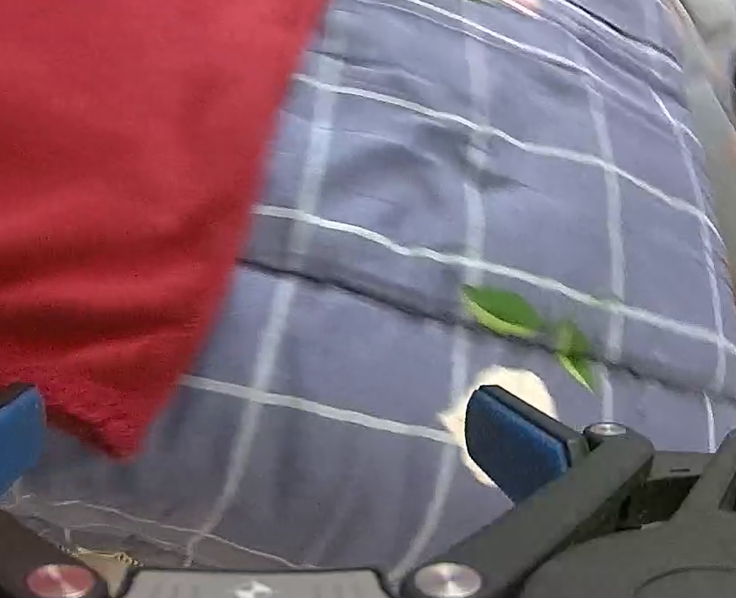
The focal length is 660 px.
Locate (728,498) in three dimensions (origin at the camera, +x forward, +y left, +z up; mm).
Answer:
(82, -53, -29)

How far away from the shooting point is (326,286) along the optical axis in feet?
0.725

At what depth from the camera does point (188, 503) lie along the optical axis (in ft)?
0.620

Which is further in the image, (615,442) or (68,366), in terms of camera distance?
(68,366)

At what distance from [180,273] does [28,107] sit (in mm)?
78

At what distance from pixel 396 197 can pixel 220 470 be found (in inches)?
4.67

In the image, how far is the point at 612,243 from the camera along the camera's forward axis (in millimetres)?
281

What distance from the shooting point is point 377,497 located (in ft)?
0.689

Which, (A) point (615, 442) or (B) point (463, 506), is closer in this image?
(A) point (615, 442)

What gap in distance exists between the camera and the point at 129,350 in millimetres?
177

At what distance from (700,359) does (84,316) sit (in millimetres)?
257

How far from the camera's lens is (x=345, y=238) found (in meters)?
0.230

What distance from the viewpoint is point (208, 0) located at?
0.244m

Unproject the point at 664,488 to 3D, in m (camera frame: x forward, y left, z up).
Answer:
(0.090, -0.045, -0.029)

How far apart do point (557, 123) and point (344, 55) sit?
0.361ft

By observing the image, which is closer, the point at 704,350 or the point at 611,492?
the point at 611,492

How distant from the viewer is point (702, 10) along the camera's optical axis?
54.3 cm
